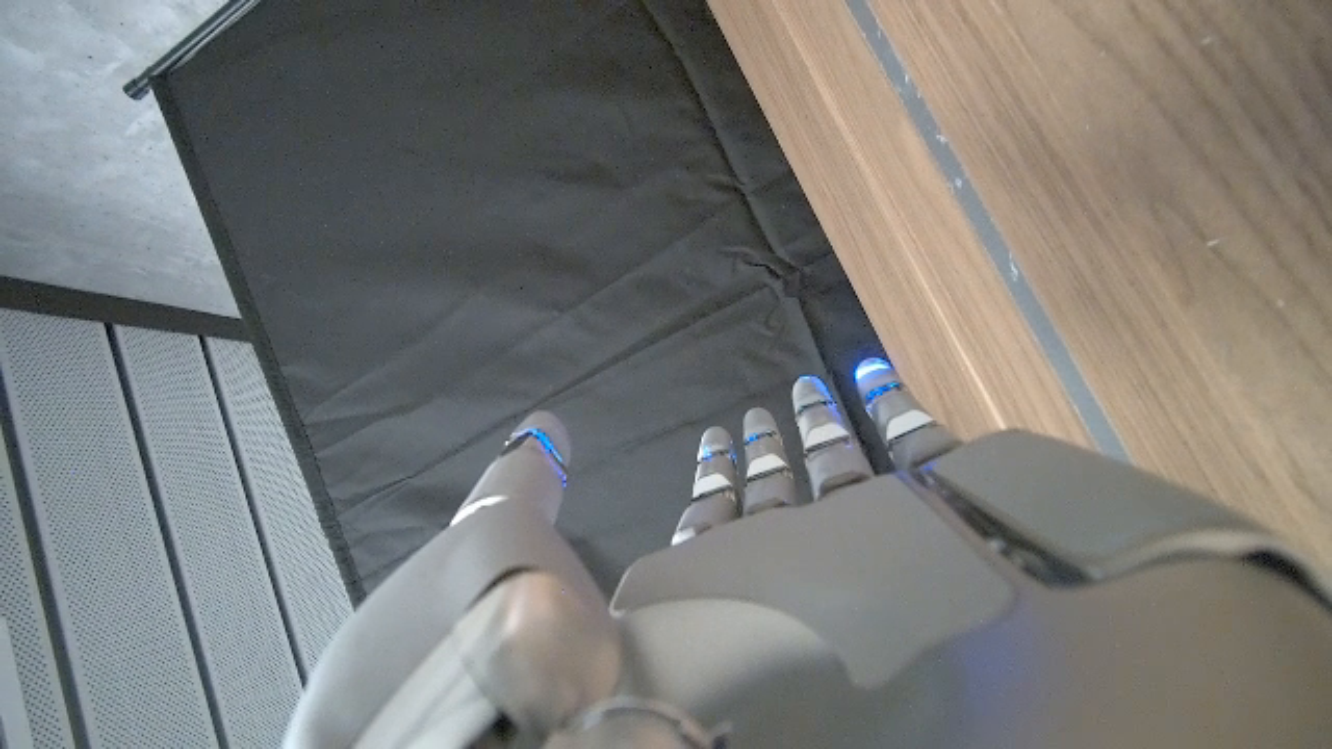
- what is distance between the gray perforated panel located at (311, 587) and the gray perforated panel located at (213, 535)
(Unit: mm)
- About 273 millimeters.
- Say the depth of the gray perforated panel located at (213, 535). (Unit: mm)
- About 1188 millimeters.
